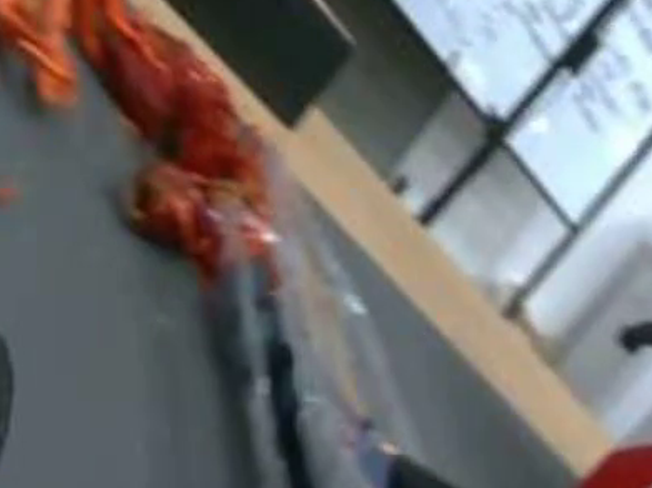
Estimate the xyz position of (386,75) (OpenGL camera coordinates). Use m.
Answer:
(0.206, 0.452, -2.931)

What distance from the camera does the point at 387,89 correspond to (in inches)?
116.21

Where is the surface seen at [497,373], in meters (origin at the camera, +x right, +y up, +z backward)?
(0.155, -0.089, -0.753)

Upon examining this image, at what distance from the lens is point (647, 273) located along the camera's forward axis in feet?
10.628

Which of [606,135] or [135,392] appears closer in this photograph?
[135,392]

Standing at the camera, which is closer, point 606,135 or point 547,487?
point 547,487

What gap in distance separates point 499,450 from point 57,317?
40.7 cm

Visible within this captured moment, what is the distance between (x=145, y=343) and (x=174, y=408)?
24 mm

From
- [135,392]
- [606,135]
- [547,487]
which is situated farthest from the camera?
[606,135]

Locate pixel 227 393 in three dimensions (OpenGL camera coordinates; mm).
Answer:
(-41, -46, -333)

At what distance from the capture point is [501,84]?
275.7 cm

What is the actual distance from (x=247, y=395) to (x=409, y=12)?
94.27 inches

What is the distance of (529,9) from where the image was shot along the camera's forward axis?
8.779 ft

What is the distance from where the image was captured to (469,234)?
124.30 inches

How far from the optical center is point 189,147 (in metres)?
0.417

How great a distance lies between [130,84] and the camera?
0.421 metres

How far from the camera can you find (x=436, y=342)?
658 mm

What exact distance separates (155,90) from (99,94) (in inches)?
1.17

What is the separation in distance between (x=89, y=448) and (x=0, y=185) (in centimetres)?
9.1

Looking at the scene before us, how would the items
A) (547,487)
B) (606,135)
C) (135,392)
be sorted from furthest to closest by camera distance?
(606,135) > (547,487) > (135,392)

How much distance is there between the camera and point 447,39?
2.691 metres

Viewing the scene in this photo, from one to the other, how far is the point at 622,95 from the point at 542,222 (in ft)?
1.671
